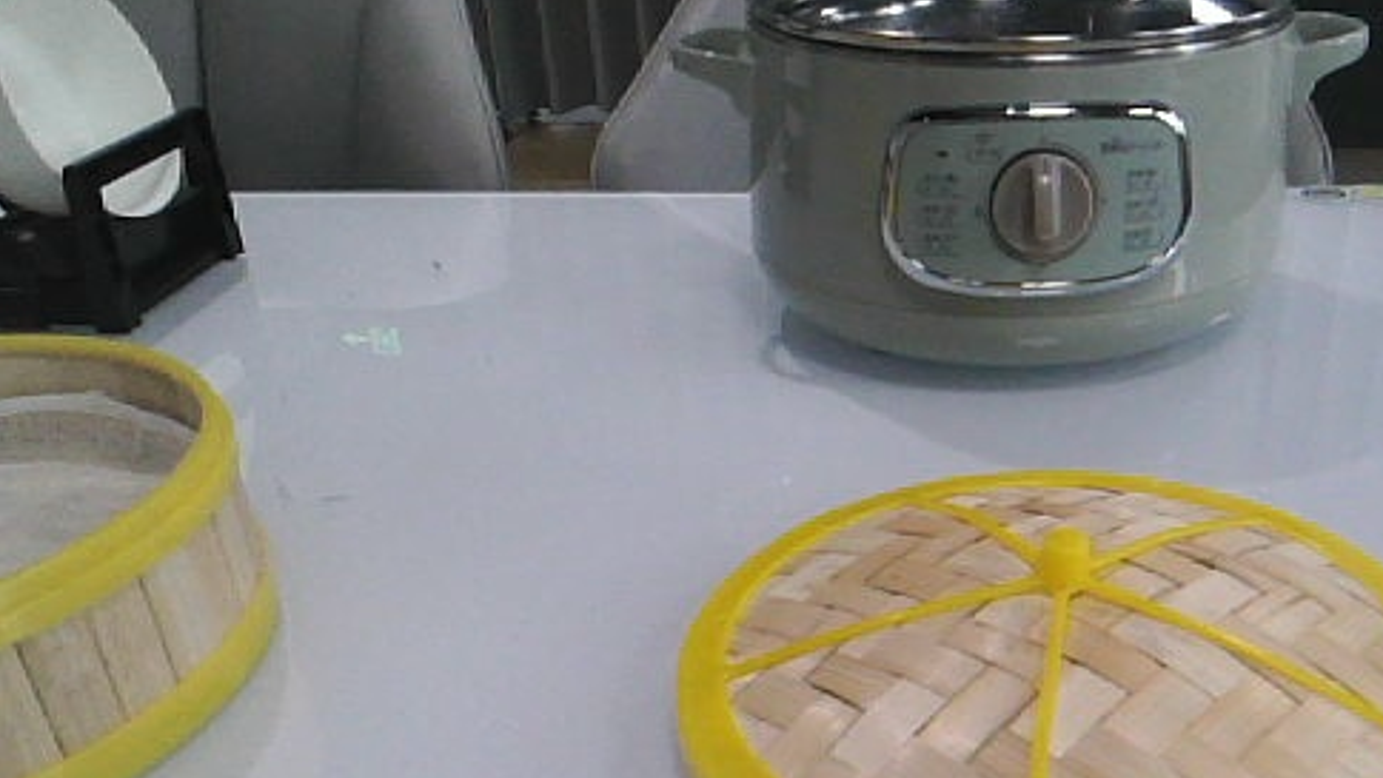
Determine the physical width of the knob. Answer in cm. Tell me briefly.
Around 4.0 centimetres, I'd say.
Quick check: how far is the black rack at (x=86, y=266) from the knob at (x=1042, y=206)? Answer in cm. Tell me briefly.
45.0 centimetres or so.
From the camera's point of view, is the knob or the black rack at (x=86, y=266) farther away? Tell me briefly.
The black rack lies farther out.
